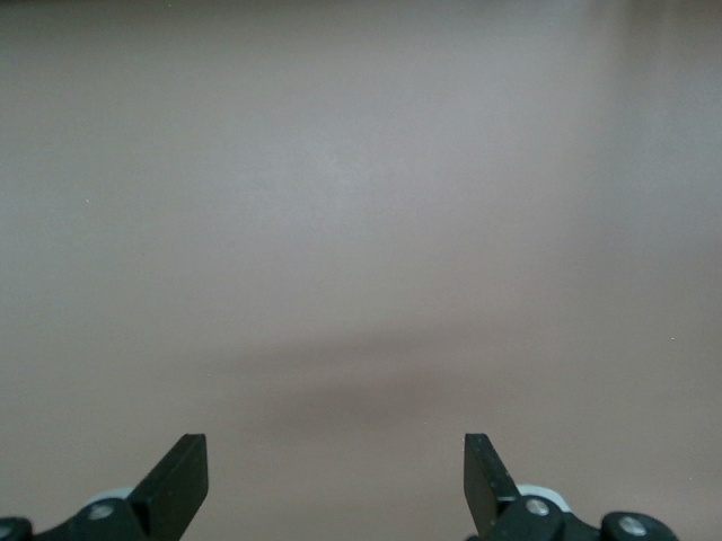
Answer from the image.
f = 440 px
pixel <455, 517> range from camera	64.7 cm
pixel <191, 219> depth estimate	59.1 cm
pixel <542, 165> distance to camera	60.7 cm
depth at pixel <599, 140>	60.7 cm
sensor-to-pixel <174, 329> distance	60.3 cm
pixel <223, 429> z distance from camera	61.9 cm
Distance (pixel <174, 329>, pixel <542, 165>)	56.0 cm
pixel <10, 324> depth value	59.1 cm
